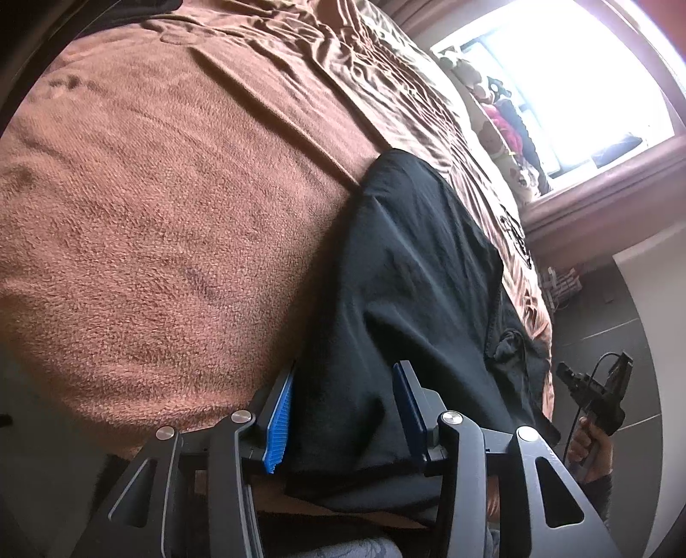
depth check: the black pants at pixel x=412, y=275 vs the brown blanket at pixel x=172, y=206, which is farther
the black pants
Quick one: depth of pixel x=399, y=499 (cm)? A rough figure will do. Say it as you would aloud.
ten centimetres
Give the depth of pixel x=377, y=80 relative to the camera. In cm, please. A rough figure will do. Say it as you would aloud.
thirty-seven centimetres
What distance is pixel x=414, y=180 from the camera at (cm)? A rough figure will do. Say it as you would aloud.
twenty-three centimetres
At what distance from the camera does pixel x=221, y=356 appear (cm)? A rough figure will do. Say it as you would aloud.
ten centimetres
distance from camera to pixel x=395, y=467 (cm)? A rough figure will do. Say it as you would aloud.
eleven centimetres
